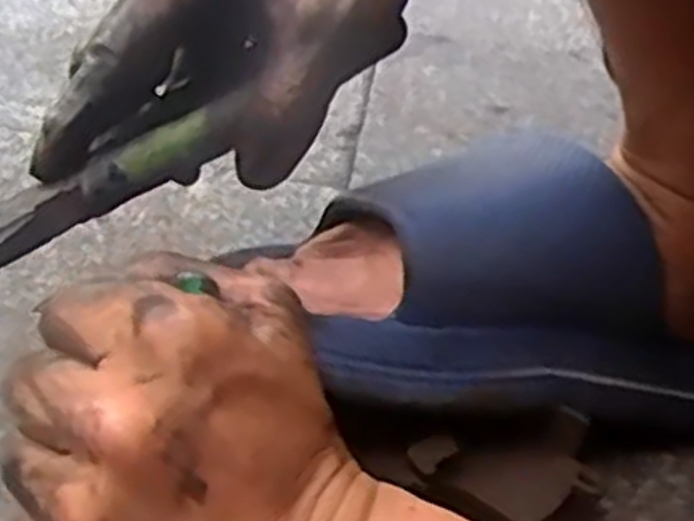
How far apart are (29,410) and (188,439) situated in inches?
1.85

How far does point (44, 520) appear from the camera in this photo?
0.243m

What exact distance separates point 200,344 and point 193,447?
2.5 cm

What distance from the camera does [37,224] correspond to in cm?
30.6

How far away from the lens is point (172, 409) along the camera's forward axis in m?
0.234

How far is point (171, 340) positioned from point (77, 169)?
0.385ft

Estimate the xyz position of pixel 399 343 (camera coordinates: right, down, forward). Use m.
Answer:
(0.017, 0.027, 0.328)

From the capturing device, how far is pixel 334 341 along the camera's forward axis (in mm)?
318

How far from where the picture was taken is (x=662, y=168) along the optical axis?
0.353 metres

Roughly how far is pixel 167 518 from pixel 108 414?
29mm

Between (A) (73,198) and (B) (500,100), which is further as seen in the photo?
(B) (500,100)

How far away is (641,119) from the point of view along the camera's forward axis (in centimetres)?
34.9

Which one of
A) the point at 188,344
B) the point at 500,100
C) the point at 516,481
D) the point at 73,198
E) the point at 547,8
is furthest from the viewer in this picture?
the point at 547,8

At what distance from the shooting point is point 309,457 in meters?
0.263

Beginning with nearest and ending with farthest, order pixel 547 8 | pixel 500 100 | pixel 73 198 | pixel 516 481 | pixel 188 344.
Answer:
pixel 188 344 < pixel 73 198 < pixel 516 481 < pixel 500 100 < pixel 547 8

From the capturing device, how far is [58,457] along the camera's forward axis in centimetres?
24.7

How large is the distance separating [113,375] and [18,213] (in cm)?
9.0

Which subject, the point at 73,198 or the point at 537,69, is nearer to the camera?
the point at 73,198

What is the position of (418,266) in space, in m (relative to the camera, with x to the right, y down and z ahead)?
(0.024, 0.002, 0.335)

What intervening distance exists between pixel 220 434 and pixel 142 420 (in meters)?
0.021

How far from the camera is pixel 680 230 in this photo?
1.160 ft

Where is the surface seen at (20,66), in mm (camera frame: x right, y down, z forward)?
(-190, -112, 566)

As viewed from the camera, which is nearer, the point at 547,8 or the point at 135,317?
the point at 135,317
